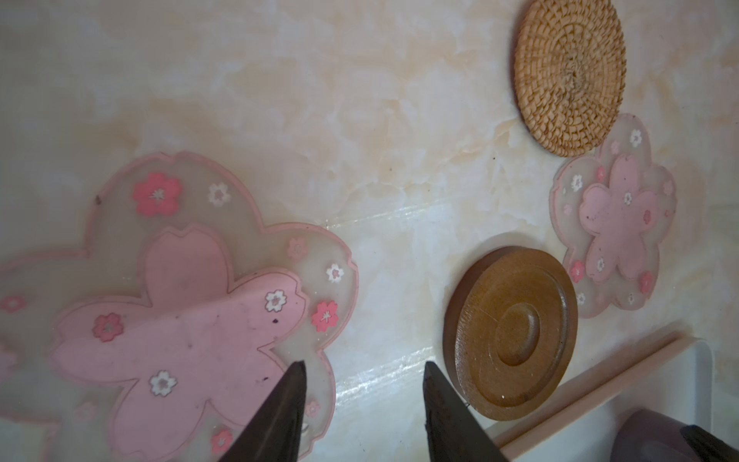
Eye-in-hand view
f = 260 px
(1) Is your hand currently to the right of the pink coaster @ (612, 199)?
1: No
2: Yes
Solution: 1
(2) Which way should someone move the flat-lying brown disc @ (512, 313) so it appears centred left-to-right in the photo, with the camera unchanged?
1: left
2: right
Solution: 1
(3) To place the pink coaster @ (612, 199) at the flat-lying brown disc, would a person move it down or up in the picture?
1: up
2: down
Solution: 2
